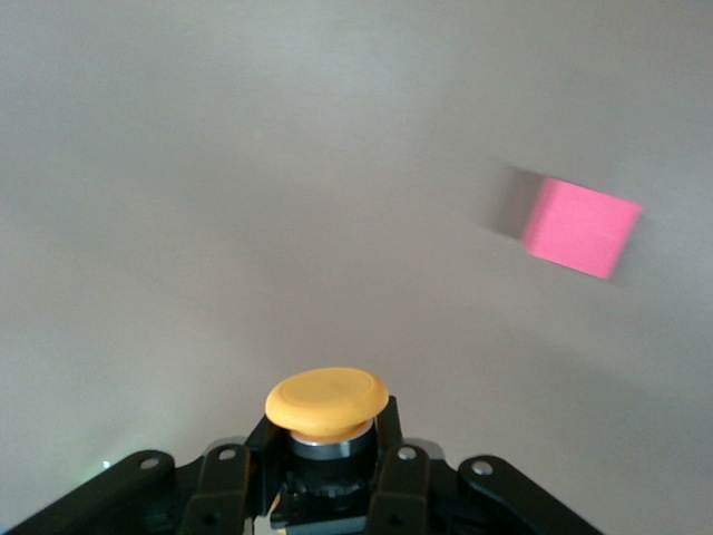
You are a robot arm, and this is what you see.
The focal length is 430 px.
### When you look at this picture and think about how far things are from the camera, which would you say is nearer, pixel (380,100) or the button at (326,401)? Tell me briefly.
The button at (326,401), by the look of it.

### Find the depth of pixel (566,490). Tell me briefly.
Roughly 44.1 cm from the viewpoint.

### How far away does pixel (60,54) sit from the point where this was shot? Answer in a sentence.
It's roughly 46.1 cm from the lens.

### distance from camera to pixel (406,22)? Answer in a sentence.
Its depth is about 37.0 cm.

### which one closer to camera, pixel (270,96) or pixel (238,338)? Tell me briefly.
Pixel (270,96), it seems.

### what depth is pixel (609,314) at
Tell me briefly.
Roughly 38.7 cm from the viewpoint.

